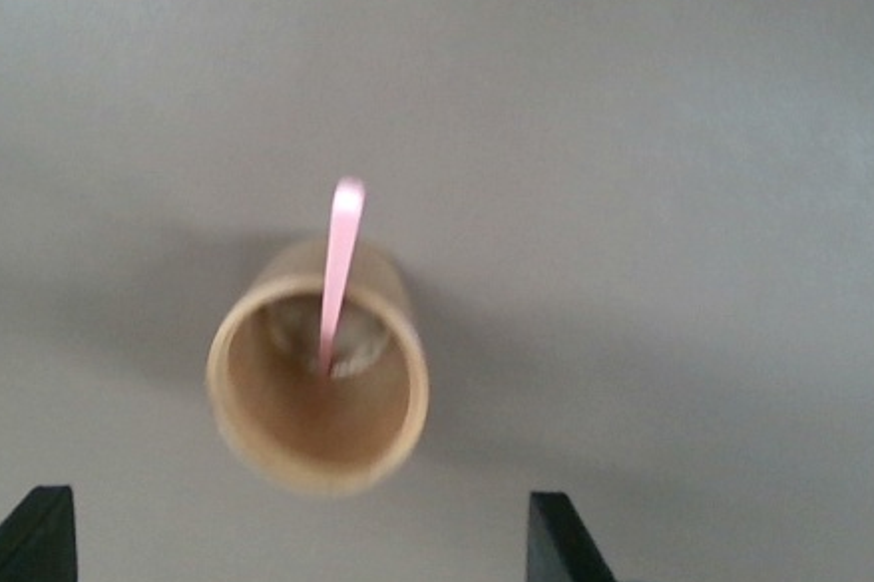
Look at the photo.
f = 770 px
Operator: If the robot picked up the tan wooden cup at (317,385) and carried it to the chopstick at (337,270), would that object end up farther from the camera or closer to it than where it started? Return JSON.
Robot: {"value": "closer"}
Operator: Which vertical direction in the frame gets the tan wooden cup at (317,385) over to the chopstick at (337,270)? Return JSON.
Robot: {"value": "up"}
